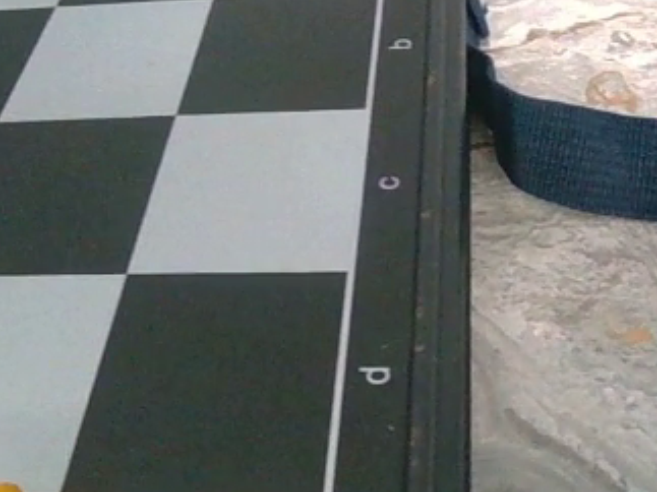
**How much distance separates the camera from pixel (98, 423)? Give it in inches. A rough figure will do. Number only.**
5

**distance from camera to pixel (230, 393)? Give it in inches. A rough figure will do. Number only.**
5

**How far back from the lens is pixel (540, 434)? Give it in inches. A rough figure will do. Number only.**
6

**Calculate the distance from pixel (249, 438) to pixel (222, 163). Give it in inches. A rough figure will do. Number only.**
2

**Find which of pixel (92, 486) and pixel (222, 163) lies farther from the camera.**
pixel (222, 163)

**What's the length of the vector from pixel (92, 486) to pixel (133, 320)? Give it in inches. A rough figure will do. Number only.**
1

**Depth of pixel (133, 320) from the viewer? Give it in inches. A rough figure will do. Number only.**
6

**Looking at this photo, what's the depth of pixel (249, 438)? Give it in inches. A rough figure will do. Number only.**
5

